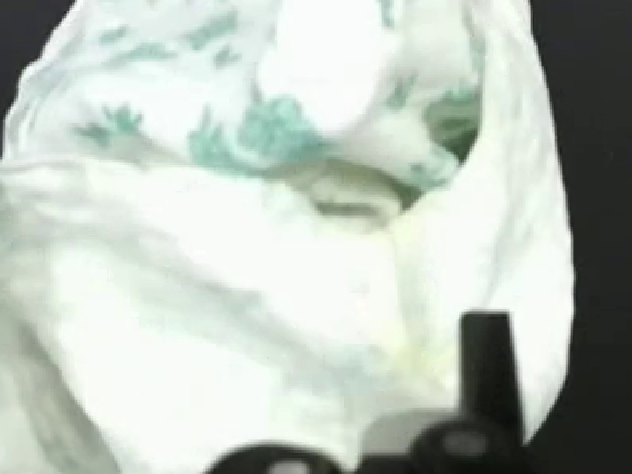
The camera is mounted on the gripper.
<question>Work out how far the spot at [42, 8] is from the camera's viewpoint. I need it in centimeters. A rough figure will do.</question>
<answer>roughly 36 cm</answer>
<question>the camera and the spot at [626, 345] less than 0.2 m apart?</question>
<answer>no</answer>
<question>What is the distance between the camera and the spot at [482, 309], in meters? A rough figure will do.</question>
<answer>roughly 0.16 m</answer>
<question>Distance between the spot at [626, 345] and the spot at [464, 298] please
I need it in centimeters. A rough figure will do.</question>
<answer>roughly 22 cm</answer>
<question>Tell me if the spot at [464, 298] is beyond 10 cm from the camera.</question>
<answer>yes</answer>
